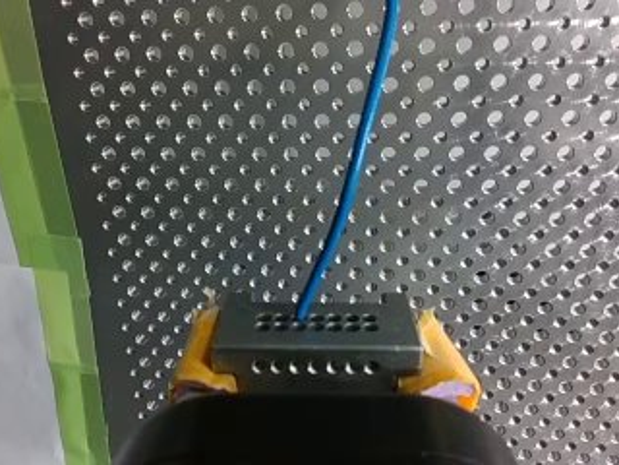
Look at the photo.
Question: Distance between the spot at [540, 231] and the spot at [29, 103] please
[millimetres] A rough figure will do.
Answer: Around 331 mm.

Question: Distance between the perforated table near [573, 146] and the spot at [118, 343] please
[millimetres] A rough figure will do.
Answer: Around 339 mm.

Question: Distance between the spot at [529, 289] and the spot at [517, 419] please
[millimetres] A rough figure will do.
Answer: Around 103 mm.

